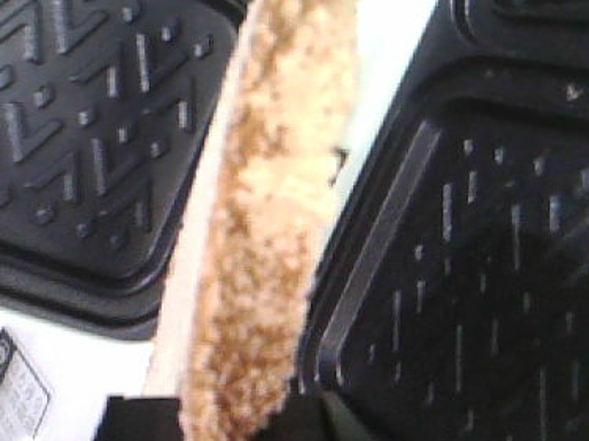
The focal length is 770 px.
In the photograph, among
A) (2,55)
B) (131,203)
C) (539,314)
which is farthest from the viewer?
(131,203)

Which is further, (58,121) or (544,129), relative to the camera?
(58,121)

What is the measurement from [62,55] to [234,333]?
150 mm

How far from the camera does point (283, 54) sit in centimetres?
10.8

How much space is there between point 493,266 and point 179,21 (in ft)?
0.396

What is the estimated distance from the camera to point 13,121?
0.228 meters

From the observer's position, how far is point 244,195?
0.109m

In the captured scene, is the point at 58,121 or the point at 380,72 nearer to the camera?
the point at 58,121

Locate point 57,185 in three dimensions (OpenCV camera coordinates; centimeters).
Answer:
(-7.4, -1.1, 23.7)

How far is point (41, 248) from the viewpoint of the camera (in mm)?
235

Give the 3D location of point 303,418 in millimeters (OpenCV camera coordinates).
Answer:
(1, 31, 122)

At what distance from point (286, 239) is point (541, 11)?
14.3cm

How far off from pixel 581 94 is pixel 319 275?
9.5 centimetres

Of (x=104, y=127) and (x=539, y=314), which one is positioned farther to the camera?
(x=104, y=127)

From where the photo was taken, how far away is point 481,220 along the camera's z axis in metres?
0.218

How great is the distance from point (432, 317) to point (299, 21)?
5.09 inches

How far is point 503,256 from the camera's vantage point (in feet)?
0.689

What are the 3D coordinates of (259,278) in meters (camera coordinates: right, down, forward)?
(-0.005, 0.008, 0.113)

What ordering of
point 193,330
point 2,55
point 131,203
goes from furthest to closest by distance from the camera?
point 131,203 → point 2,55 → point 193,330

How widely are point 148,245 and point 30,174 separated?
0.045m

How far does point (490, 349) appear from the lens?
0.204 meters

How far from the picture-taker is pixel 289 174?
4.37 inches

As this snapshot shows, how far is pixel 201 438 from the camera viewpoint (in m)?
0.111
